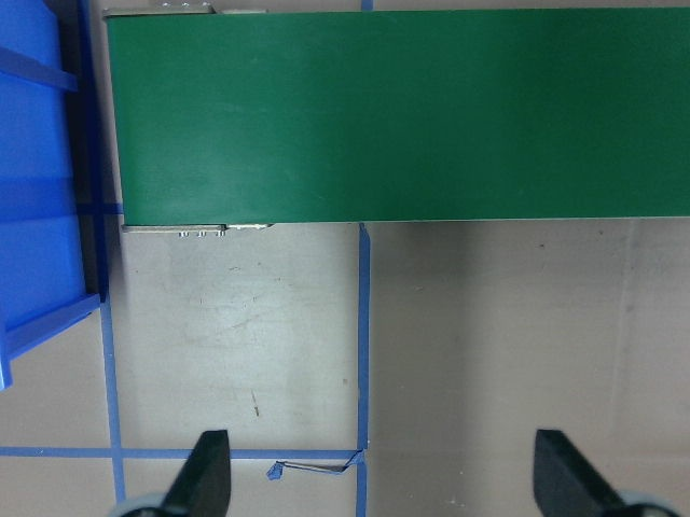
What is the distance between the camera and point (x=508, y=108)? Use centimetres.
About 36.8 cm
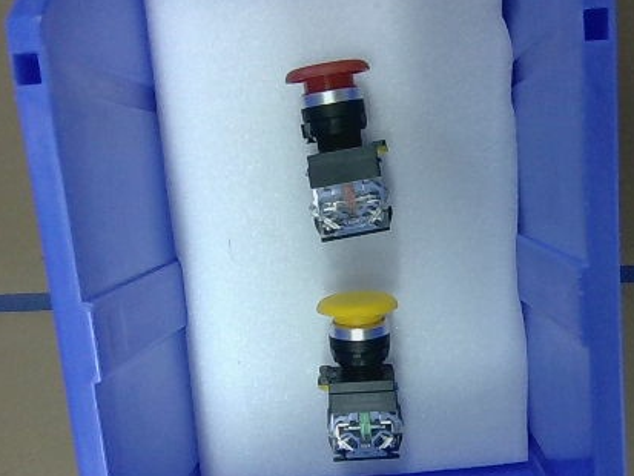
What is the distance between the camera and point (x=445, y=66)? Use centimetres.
About 34.4 cm
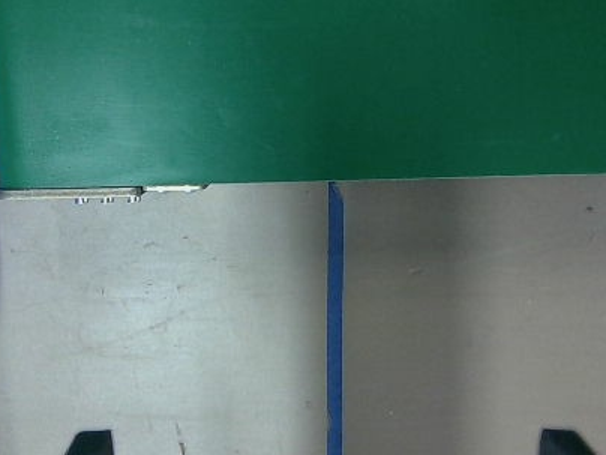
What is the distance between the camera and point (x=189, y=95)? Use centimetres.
About 36.1 cm
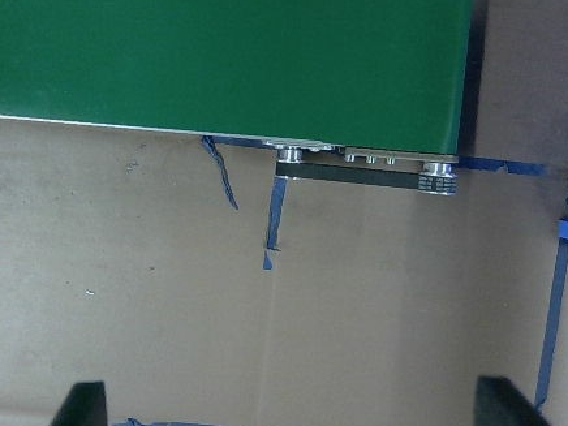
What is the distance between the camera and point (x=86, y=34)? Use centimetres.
About 38.7 cm
